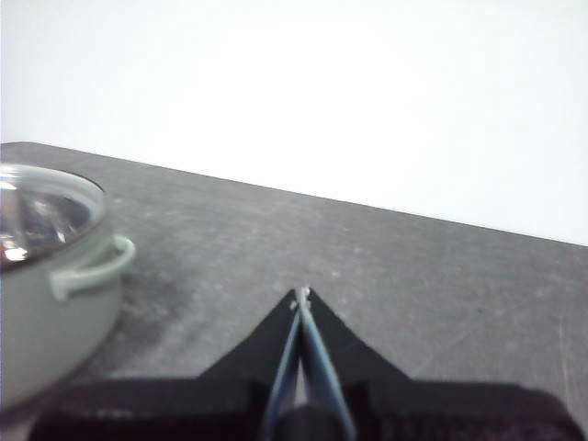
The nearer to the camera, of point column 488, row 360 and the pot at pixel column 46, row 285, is the pot at pixel column 46, row 285.
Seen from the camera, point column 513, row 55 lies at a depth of 25 in.
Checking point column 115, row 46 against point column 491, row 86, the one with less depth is point column 491, row 86.
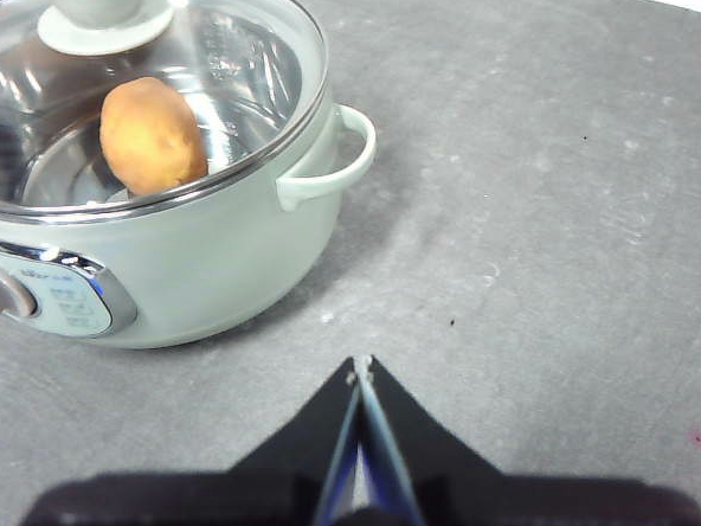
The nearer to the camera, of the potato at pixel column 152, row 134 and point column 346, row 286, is the potato at pixel column 152, row 134.
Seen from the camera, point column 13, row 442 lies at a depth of 12 in.
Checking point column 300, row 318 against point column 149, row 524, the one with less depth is point column 149, row 524.
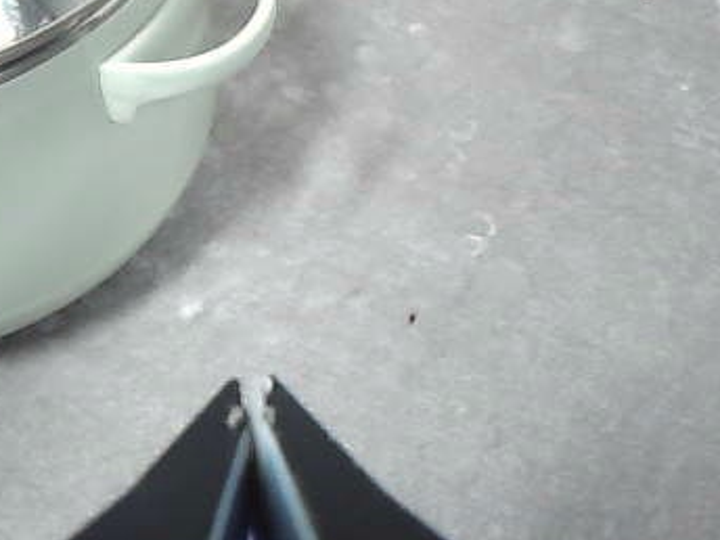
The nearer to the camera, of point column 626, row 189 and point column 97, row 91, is point column 97, row 91.
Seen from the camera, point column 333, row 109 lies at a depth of 17 in.
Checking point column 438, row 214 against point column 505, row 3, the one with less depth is point column 438, row 214.
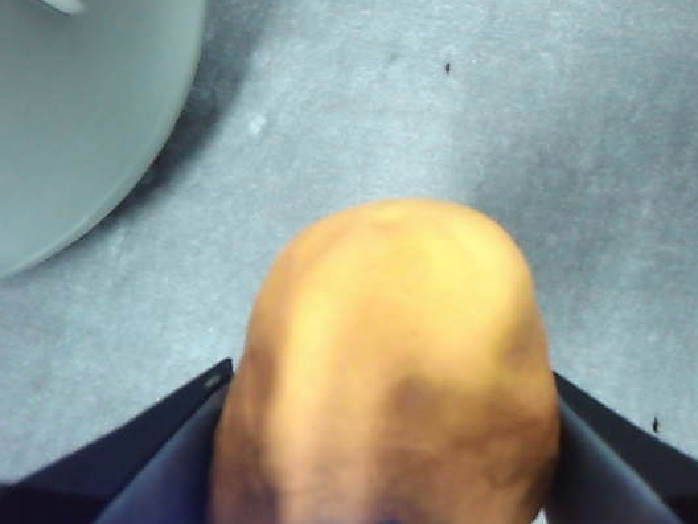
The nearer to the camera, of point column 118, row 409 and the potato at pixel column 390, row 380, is the potato at pixel column 390, row 380.
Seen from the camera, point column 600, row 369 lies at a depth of 9 in.
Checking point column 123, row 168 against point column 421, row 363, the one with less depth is point column 421, row 363.
